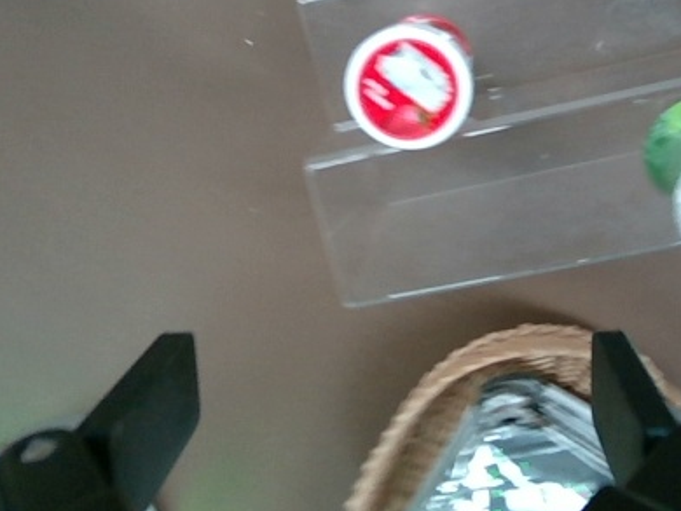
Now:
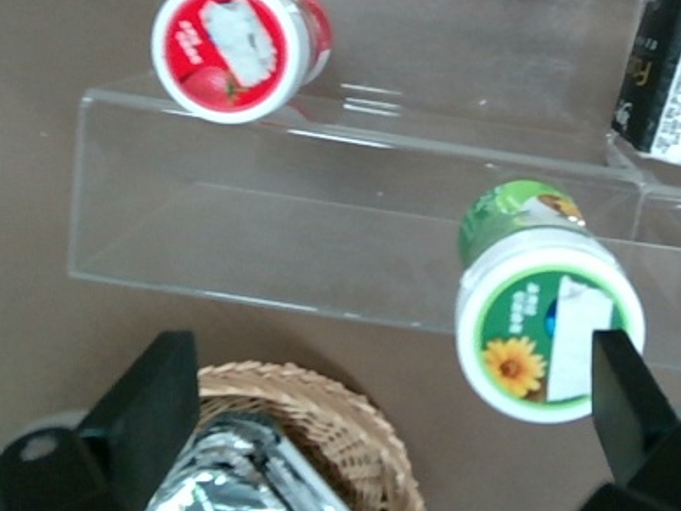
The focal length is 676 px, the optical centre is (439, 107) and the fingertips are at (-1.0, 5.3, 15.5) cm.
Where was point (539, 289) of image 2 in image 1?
out of view
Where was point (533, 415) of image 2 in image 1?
out of view
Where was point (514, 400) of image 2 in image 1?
out of view
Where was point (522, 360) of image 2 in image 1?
out of view
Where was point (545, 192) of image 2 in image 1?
out of view
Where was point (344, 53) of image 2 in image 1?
[482, 52]
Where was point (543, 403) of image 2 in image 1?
out of view
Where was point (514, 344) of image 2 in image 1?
out of view
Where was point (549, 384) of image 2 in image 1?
out of view
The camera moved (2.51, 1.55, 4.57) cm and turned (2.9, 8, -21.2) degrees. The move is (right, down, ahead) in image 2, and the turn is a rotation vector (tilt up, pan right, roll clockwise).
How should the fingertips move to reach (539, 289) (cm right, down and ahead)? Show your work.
In image 1: out of view, so can't triangulate
Depth ~ 19.2 cm
Right of the camera = (x - centre x) * depth / focal length = (539 - 439) * 19.2 / 676 = 2.8 cm
Down from the camera = (y - centre y) * depth / focal length = (289 - 107) * 19.2 / 676 = 5.2 cm
Offset = (right, down, depth) - fingertips = (2.8, 5.2, 19.2) - (-1.0, 5.3, 15.5) = (3.8, -0.1, 3.7) cm
Between the fingers? no
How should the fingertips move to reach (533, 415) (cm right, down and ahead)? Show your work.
In image 1: out of view, so can't triangulate
Depth ~ 19.7 cm
Right of the camera = (x - centre x) * depth / focal length = (533 - 439) * 19.7 / 676 = 2.7 cm
Down from the camera = (y - centre y) * depth / focal length = (415 - 107) * 19.7 / 676 = 9.0 cm
Offset = (right, down, depth) - fingertips = (2.7, 9.0, 19.7) - (-1.0, 5.3, 15.5) = (3.7, 3.7, 4.2) cm
Between the fingers? no
